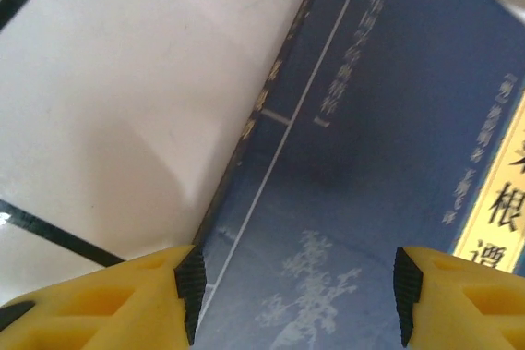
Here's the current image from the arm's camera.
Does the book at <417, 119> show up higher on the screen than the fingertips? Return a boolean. true
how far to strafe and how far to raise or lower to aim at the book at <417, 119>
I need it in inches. right 1.5, up 0.9
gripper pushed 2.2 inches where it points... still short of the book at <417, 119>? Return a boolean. false
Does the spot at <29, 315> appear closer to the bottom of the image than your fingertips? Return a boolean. true
